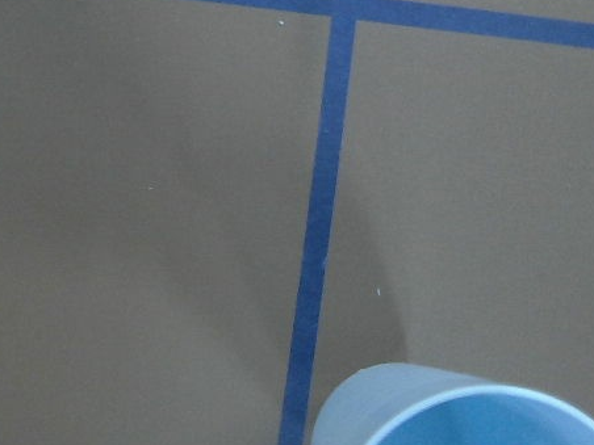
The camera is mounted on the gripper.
the point at (51, 250) depth from viewpoint: 240 mm
depth reading for the point at (217, 12): 237 mm
the point at (118, 334) distance from viewpoint: 244 mm
depth at the point at (535, 28): 245 mm
the point at (118, 334) to the point at (547, 374) straight line: 175 mm
camera-to-point at (162, 103) distance: 238 mm
